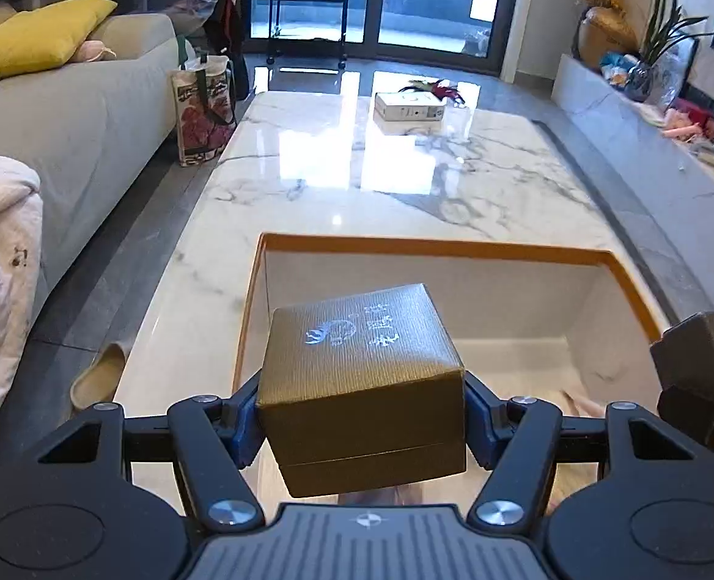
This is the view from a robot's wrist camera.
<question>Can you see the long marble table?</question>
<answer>Yes.</answer>
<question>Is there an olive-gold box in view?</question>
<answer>Yes.</answer>
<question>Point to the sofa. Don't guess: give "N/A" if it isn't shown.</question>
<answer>(x=78, y=118)</answer>
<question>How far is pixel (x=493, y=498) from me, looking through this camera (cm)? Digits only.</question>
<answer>6.5</answer>
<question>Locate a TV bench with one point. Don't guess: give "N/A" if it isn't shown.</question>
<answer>(x=670, y=149)</answer>
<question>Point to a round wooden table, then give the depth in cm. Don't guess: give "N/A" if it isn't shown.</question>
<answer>N/A</answer>
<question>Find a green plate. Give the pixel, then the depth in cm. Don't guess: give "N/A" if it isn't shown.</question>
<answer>N/A</answer>
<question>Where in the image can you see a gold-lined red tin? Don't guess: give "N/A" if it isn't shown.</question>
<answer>N/A</answer>
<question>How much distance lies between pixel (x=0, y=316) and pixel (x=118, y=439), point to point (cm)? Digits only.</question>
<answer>64.3</answer>
